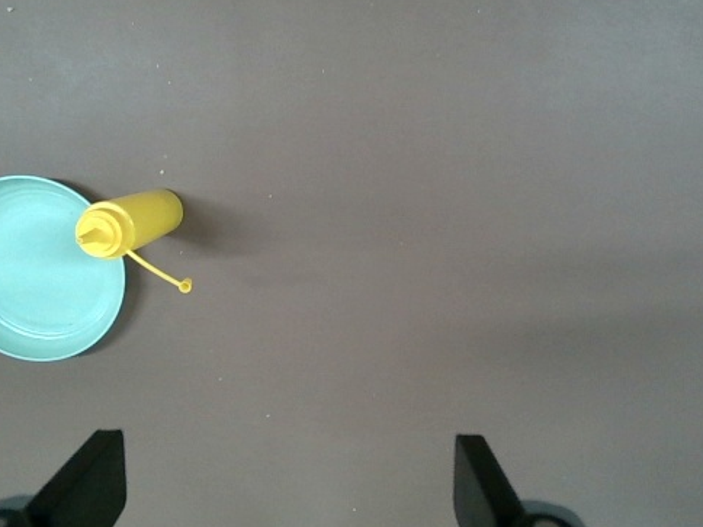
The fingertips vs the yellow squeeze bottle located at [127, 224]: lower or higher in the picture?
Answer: lower
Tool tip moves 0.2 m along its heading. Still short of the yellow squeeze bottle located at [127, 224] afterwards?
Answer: yes
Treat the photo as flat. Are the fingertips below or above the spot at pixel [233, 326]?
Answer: below
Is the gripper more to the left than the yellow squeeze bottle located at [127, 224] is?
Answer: no
